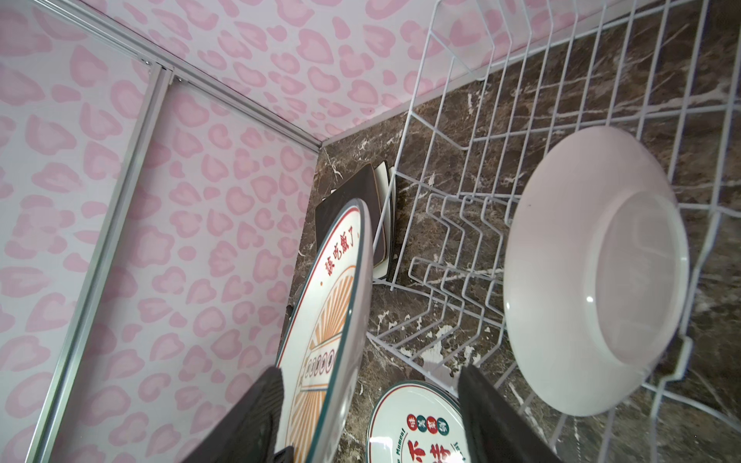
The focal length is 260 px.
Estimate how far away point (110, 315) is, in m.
0.54
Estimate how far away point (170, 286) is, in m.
0.60
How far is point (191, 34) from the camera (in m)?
0.51
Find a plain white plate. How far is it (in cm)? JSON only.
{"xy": [593, 272], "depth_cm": 15.3}
